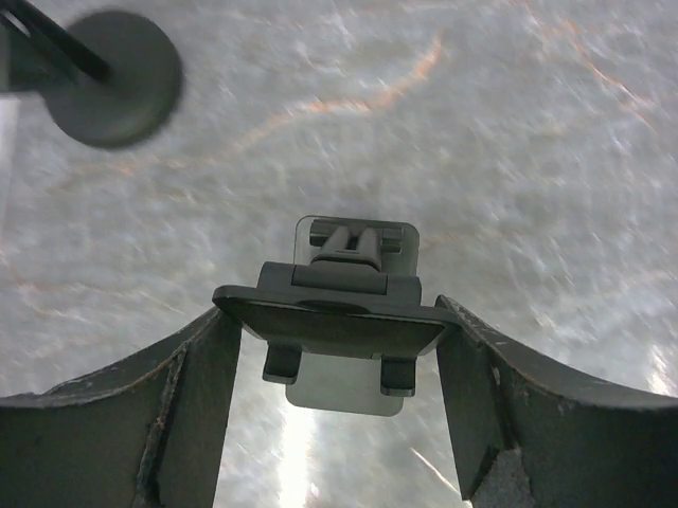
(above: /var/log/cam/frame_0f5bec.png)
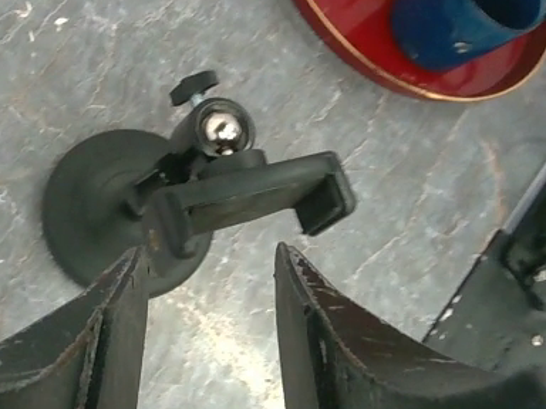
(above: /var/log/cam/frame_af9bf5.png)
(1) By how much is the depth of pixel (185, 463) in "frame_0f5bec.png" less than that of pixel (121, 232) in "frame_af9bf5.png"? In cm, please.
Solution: 24.9 centimetres
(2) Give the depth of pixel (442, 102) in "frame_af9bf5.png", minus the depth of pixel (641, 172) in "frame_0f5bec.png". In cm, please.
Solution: 19.5 centimetres
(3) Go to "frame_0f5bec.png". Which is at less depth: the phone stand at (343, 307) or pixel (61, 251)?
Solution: the phone stand at (343, 307)
